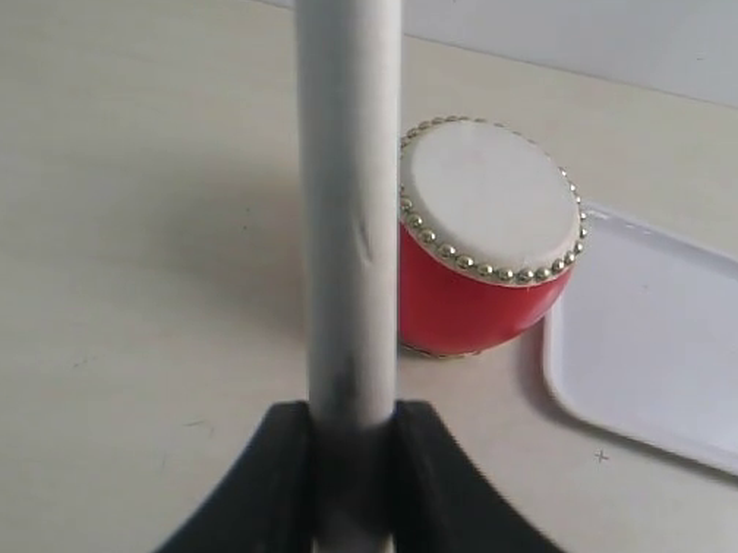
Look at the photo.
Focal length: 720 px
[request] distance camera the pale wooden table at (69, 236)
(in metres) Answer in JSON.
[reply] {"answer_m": 0.437}
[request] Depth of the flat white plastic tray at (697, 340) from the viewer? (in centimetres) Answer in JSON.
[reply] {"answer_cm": 54.2}
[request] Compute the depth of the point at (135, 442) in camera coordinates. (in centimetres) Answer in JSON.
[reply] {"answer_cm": 38.3}
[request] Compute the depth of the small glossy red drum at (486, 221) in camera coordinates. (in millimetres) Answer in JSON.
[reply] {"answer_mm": 394}
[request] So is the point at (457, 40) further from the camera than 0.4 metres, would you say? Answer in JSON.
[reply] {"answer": true}
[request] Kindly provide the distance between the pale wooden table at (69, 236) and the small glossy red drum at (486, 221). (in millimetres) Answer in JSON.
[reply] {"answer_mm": 251}
